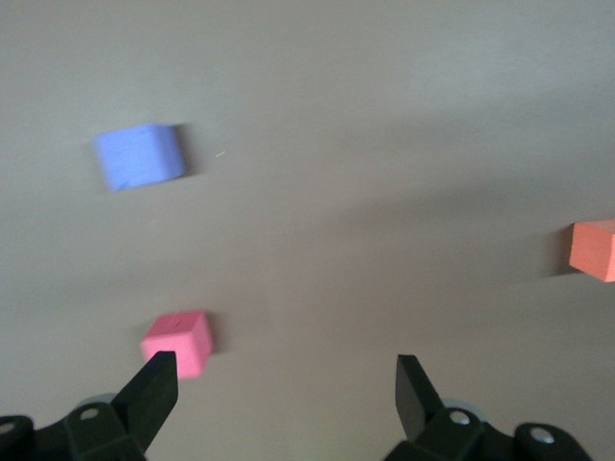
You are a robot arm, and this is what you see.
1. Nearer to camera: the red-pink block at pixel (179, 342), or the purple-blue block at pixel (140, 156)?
The purple-blue block sits closer.
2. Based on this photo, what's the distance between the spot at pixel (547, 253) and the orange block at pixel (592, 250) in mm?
Close to 49 mm.
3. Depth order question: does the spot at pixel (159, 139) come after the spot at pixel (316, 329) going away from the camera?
No
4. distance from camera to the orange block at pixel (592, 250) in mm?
It's about 454 mm away.
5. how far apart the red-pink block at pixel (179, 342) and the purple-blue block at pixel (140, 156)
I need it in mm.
Straight line: 219 mm.
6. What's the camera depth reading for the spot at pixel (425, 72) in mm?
Somewhere near 422 mm.
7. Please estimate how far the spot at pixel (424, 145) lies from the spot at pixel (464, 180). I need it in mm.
Approximately 68 mm.
